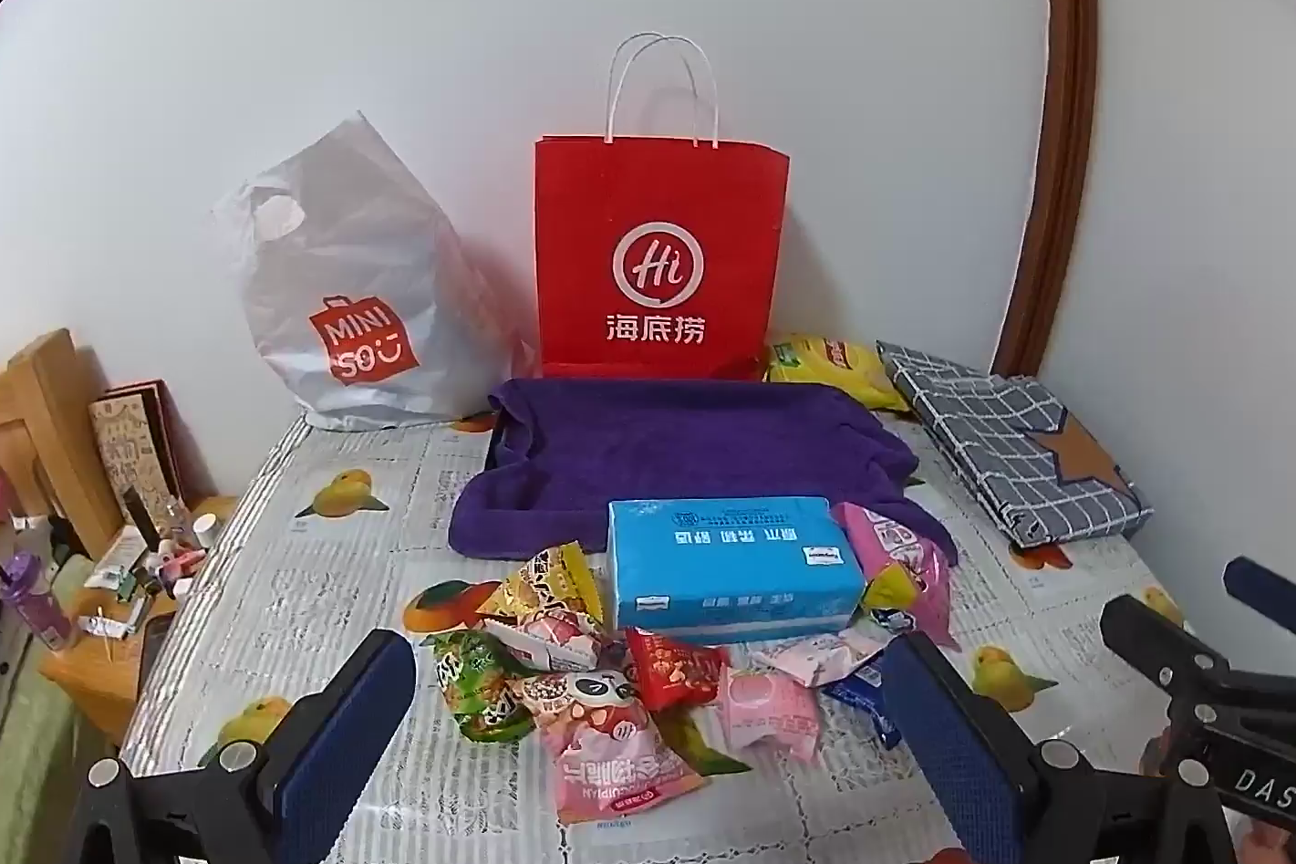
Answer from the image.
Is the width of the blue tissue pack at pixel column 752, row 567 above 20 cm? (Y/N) N
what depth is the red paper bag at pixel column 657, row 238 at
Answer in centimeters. 48.0 cm
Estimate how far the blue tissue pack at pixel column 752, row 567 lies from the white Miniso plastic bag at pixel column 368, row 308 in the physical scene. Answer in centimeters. 38.8 cm
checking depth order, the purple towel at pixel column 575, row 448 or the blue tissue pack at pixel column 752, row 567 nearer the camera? The blue tissue pack
